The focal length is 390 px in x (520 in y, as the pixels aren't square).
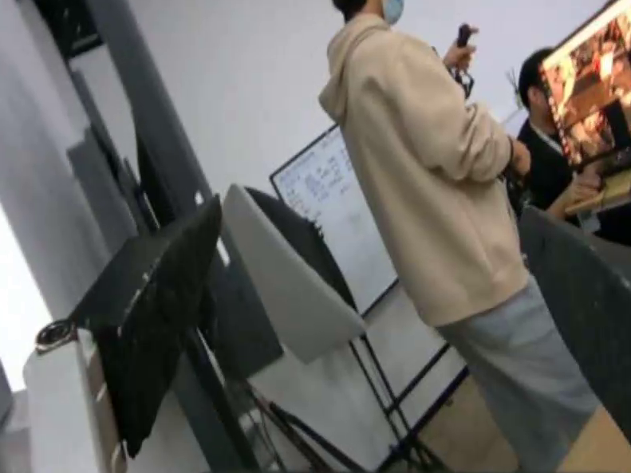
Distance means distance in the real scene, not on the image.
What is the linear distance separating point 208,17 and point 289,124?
32.05 inches

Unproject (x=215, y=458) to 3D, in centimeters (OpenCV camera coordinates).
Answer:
(-16.5, 27.9, 66.6)

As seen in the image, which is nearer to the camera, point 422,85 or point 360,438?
point 422,85

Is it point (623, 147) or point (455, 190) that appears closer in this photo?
point (455, 190)

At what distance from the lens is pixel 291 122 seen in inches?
109.42

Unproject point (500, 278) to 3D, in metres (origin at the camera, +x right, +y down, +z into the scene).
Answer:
(0.489, 0.083, 0.986)

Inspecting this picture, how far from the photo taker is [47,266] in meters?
0.580

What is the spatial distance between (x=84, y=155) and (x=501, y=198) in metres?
0.977

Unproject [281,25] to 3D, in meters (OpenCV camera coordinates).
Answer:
(-0.241, -1.185, 2.851)

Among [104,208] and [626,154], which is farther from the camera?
[626,154]

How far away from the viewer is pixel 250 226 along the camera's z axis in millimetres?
1497

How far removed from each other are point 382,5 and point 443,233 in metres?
0.618

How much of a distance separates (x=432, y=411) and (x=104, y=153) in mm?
2494

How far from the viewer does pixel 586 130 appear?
4.946 ft

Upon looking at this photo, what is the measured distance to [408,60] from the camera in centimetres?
101.2

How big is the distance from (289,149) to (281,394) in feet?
4.121

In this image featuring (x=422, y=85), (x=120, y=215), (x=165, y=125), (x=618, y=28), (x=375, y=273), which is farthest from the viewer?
(x=375, y=273)

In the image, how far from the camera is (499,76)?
10.183ft

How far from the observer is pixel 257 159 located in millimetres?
2713

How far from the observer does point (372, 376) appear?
2.692 meters

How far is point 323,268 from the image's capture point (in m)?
1.708

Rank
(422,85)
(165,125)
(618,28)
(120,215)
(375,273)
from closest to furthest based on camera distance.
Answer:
(165,125) → (120,215) → (422,85) → (618,28) → (375,273)

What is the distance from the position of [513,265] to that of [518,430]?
0.404 meters
